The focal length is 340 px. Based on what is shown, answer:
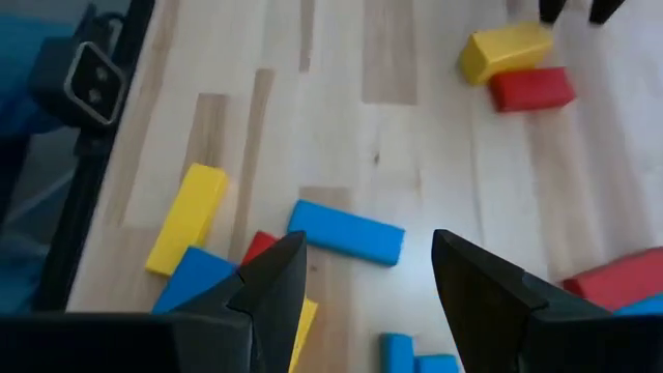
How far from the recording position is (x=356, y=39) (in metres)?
0.29

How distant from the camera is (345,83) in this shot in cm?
27.7

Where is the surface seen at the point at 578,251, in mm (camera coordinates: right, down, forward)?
(174, 46, 239)

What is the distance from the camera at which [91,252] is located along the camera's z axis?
0.724 feet

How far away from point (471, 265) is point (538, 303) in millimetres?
19

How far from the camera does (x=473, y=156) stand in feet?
0.85

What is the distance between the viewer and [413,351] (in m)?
0.19

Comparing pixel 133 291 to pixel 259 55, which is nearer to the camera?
pixel 133 291

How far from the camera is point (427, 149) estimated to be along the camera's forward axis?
260mm

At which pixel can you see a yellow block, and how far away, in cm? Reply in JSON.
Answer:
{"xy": [186, 218], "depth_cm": 21.7}

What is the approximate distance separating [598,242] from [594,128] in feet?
0.32

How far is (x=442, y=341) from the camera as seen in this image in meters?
0.21

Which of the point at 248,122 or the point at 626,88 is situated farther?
the point at 626,88

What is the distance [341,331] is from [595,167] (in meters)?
0.23

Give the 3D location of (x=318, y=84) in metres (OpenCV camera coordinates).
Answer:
(-0.015, -0.084, 0.275)

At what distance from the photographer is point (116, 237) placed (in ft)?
0.74

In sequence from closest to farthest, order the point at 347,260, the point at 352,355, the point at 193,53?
the point at 352,355 → the point at 347,260 → the point at 193,53

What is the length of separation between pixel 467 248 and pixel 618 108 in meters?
0.29

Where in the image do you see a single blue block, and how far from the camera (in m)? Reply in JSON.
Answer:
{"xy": [345, 232], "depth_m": 0.220}
